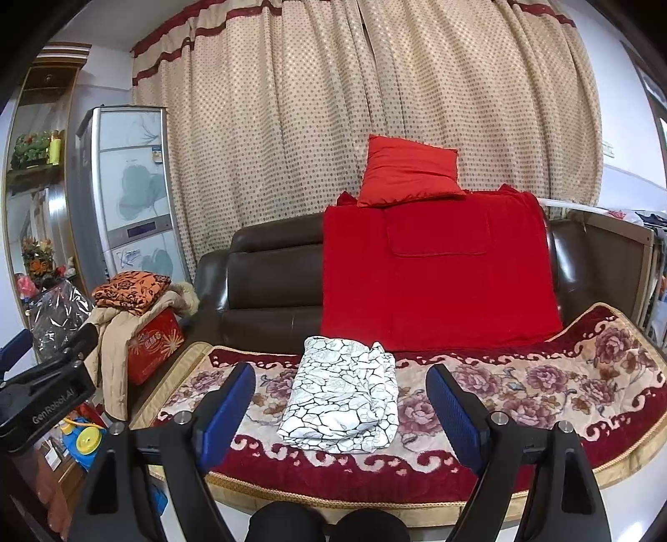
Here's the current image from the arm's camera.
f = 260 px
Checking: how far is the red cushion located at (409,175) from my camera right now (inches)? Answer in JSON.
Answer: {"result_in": 35.5}
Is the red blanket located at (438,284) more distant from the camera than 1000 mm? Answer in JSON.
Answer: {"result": false}
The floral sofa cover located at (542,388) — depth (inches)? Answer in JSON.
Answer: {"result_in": 18.0}
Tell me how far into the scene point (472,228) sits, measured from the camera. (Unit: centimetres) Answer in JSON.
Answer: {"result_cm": 79.2}
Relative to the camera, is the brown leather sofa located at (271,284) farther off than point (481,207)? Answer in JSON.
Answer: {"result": true}
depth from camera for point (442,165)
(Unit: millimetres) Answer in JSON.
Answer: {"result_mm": 928}
